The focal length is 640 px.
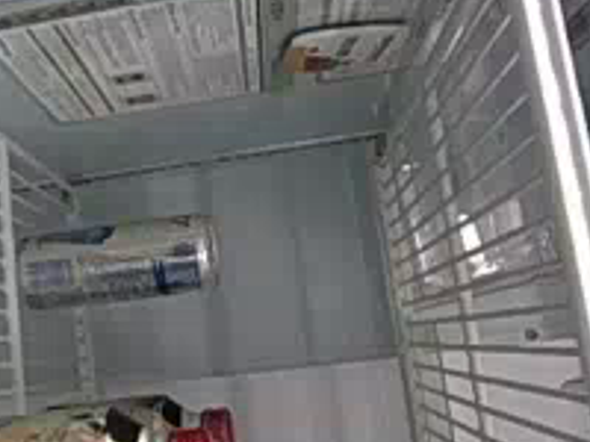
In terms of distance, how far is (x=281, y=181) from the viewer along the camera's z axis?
586 mm

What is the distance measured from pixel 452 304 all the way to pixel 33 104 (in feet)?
1.019

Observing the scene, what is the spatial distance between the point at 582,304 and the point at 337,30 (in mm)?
200

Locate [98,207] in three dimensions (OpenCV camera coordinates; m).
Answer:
(-0.183, -0.013, 0.579)

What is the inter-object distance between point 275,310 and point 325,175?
0.129m

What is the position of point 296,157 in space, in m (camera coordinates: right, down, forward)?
(-0.002, -0.056, 0.588)

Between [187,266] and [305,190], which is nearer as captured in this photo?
[187,266]

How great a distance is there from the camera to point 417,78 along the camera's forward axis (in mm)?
435

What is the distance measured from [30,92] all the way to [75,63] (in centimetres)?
4.5

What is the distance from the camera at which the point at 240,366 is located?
56.5cm

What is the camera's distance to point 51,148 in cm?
47.5

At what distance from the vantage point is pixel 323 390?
54.9 cm

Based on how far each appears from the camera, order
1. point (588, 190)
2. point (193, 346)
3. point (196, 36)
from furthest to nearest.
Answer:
point (193, 346)
point (196, 36)
point (588, 190)

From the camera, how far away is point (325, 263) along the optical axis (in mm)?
580

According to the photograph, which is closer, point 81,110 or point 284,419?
point 81,110

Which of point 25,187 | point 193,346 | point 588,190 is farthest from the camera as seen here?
point 193,346

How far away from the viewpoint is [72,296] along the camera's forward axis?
0.406m

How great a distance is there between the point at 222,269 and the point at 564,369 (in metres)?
0.288

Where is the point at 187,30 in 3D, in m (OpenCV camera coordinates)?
(-0.058, -0.101, 0.343)

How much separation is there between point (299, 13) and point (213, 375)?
0.334 m

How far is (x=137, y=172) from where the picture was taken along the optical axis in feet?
1.864

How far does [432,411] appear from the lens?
0.507m

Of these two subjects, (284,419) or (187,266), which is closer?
(187,266)
